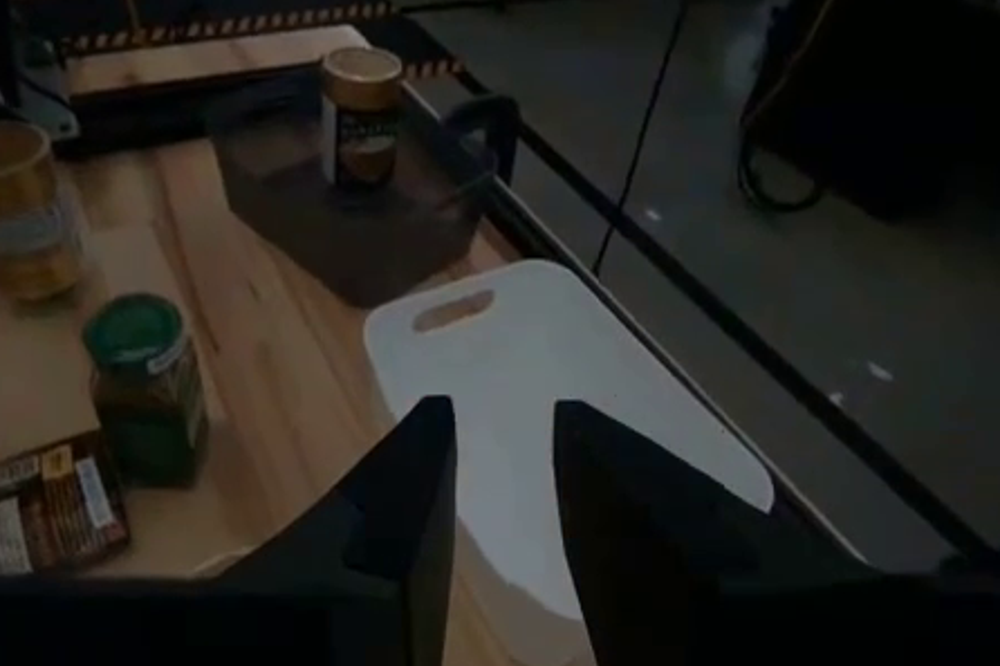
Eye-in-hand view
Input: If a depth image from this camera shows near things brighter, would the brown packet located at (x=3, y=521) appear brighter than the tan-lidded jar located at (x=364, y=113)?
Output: yes
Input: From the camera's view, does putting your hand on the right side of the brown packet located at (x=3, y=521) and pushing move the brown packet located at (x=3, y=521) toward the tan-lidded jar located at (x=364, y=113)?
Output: no
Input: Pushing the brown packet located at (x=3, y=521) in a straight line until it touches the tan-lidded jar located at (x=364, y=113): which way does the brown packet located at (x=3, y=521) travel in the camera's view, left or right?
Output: right
